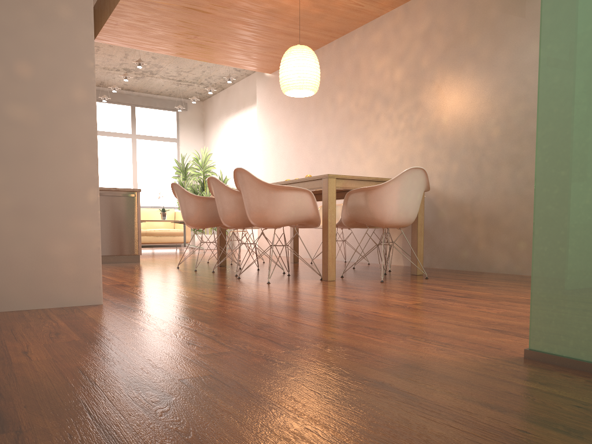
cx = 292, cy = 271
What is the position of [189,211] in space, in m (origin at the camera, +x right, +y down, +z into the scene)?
(-1.00, -0.58, 4.99)

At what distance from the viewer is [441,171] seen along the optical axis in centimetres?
510

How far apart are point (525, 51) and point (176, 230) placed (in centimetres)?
706

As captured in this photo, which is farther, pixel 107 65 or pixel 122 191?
pixel 107 65

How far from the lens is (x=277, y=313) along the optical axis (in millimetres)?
2405

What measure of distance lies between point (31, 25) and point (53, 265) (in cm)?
115

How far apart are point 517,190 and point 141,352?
382 cm

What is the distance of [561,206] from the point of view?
1443mm

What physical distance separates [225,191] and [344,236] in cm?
244

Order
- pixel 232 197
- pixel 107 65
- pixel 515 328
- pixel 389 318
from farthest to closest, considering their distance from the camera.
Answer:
pixel 107 65 → pixel 232 197 → pixel 389 318 → pixel 515 328

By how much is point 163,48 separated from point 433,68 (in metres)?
3.63

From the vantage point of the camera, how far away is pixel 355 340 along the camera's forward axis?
1.80m

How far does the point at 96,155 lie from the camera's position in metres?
2.64

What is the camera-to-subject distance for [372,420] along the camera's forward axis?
3.43 feet

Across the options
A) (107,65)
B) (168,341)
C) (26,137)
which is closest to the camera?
(168,341)

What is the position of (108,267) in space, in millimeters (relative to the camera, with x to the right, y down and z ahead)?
(-1928, -38, 5367)

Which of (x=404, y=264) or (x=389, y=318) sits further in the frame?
(x=404, y=264)

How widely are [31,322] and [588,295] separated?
208cm

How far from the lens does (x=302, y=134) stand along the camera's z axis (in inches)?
283

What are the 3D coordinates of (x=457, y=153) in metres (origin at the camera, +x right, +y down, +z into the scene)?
(1.60, -1.14, 4.93)

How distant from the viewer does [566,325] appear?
4.74ft

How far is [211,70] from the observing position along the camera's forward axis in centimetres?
959

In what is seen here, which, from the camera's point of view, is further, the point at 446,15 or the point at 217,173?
the point at 217,173
